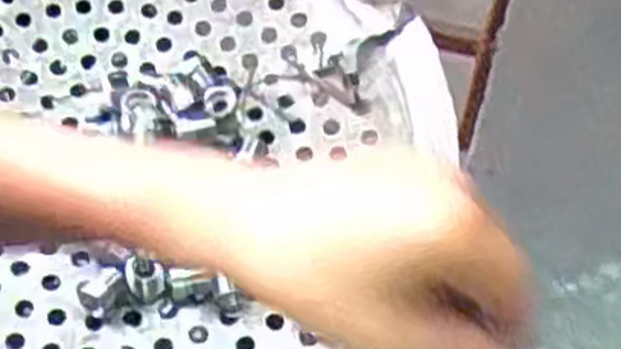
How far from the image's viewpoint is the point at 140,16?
65.2 centimetres

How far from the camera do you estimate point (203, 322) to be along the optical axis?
1.810 feet

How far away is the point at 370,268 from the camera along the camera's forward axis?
0.341 m

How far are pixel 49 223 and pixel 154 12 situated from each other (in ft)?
1.043

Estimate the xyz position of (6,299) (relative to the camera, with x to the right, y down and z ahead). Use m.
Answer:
(-0.164, 0.067, 0.543)

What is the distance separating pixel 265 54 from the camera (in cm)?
64.9

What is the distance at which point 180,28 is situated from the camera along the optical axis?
2.130 ft

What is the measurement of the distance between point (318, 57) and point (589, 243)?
211 millimetres

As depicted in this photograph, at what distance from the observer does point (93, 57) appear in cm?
62.8

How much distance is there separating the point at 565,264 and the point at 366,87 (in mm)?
176

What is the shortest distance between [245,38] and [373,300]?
12.93 inches

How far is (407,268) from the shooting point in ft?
1.111

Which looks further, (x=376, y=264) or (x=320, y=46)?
(x=320, y=46)

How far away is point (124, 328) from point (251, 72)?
0.614 feet

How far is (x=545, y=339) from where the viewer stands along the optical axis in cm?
49.0

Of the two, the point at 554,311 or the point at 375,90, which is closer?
the point at 554,311

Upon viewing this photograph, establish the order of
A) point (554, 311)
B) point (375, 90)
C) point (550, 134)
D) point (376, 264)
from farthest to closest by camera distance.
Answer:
1. point (375, 90)
2. point (550, 134)
3. point (554, 311)
4. point (376, 264)

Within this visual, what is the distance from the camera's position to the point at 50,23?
63.3 cm

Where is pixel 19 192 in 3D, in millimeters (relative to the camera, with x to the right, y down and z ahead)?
(-101, 6, 351)

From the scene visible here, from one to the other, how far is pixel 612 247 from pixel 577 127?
0.069m

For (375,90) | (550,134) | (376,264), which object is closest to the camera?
(376,264)

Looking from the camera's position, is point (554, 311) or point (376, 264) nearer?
point (376, 264)

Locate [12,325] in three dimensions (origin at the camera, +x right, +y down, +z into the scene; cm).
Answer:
(-15.9, 8.0, 53.5)
